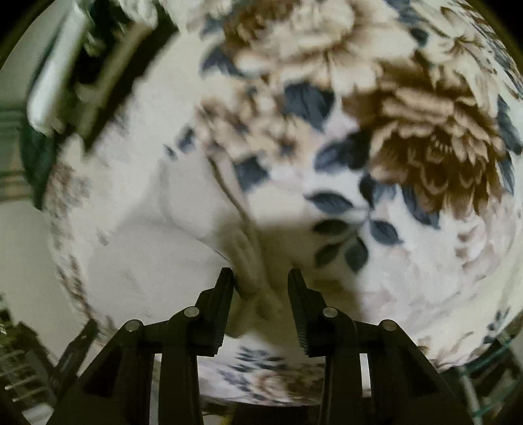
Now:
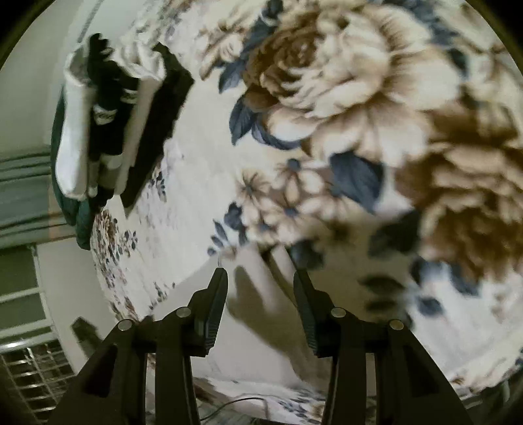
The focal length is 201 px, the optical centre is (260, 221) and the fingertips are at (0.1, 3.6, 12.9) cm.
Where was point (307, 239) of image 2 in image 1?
[254, 153]
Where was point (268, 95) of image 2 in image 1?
[241, 41]
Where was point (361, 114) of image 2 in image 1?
[320, 57]
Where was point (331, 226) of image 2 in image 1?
[279, 141]
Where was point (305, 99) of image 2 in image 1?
[272, 42]
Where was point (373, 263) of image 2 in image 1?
[320, 177]
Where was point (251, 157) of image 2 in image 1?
[214, 87]
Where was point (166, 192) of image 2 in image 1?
[126, 127]
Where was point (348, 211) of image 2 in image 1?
[296, 127]
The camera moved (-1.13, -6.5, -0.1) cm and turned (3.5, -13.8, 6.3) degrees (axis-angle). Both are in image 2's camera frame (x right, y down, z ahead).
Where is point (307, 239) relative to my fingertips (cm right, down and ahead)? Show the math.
Same point in image 1: (254, 153)
Lens distortion: small
Without the rotation = (254, 153) rotated by (-3.5, 13.8, -6.3) degrees = (296, 164)
Shift in y = 164 - 239 = -75 px
Pixels from centre = 164 - 221 = -57 px
Depth = (focal length · move down - pixels from centre · move ahead) / shift = (201 · (-6.5) - (-57) · (-0.1)) / (-75) = (-1306.5 - 5.7) / (-75) = -1312.2 / (-75) = 17.5 cm
Right of the camera = (x - centre x) · depth / focal length = (307 - 260) · 17.5 / 201 = 4.1 cm
Down from the camera = (y - centre y) · depth / focal length = (239 - 221) · 17.5 / 201 = 1.6 cm
From the fingertips = (right, down, depth) - fingertips = (4.1, 1.6, 17.5) - (0.1, 3.6, 12.9) = (4.0, -2.0, 4.6) cm
Between the fingers? no
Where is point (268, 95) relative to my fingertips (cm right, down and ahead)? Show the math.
Same point in image 1: (241, 41)
Lens distortion: too large to triangulate
Depth ≈ 16.9 cm
Right of the camera ≈ 0.8 cm
Down from the camera ≈ -12.4 cm
From the fingertips = (right, down, depth) - fingertips = (0.8, -12.4, 16.9) - (0.1, 3.6, 12.9) = (0.7, -16.0, 4.0) cm
Between the fingers? no
